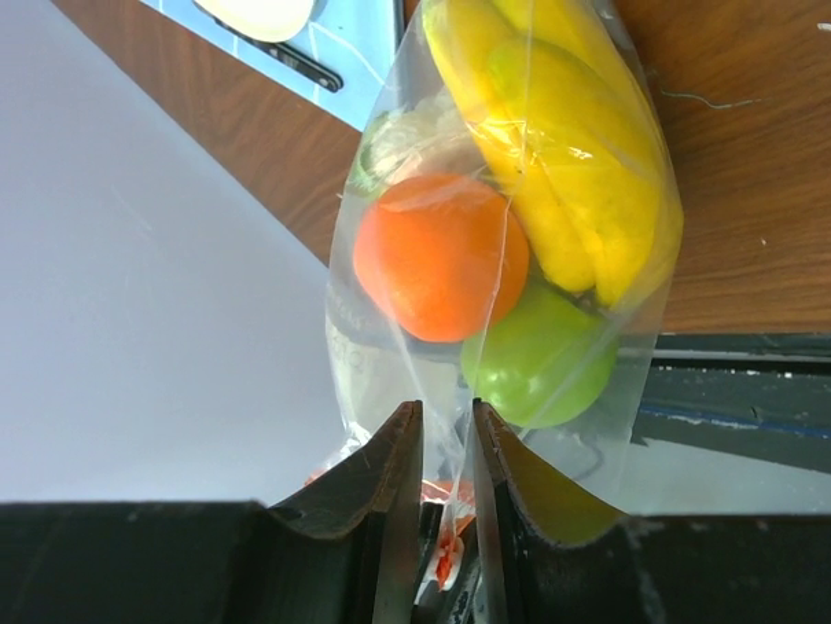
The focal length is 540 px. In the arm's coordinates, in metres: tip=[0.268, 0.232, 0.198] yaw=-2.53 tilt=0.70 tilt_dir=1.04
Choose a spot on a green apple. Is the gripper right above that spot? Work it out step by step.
Green apple: at (541, 364)
Going straight down, the gripper lands at: (735, 42)
Gap right in the image ≈ 0.007 m (measured parallel to the ground, though from here the point appears left of the landing spot)
Gap up in the image ≈ -0.083 m
Image right, in the arm's axes = (cos(yaw), sin(yaw)) = (cos(-2.53), sin(-2.53)) = (-0.819, -0.574)
Image up, in the arm's axes = (-sin(yaw), cos(yaw)) = (0.574, -0.819)
Move = gap right × image right + gap up × image up = 0.007 × (-0.819, -0.574) + (-0.083) × (0.574, -0.819) = (-0.053, 0.064) m
Goal = tip + move = (0.268, 0.232) + (-0.053, 0.064) = (0.215, 0.296) m
Distance to move = √((-0.053)² + 0.064²) = 0.083 m
Lined up (within 0.02 m)? 0.083 ≥ 0.02, so no
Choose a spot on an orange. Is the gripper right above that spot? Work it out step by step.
Orange: at (441, 243)
Going straight down, the gripper lands at: (735, 42)
Gap right in the image ≈ -0.049 m
Gap up in the image ≈ -0.038 m
Image right, in the arm's axes = (cos(yaw), sin(yaw)) = (cos(-2.53), sin(-2.53)) = (-0.819, -0.574)
Image up, in the arm's axes = (-sin(yaw), cos(yaw)) = (0.574, -0.819)
Move = gap right × image right + gap up × image up = -0.049 × (-0.819, -0.574) + (-0.038) × (0.574, -0.819) = (0.018, 0.059) m
Goal = tip + move = (0.268, 0.232) + (0.018, 0.059) = (0.286, 0.291) m
Distance to move = √(0.018² + 0.059²) = 0.062 m
Lined up (within 0.02 m)? 0.062 ≥ 0.02, so no
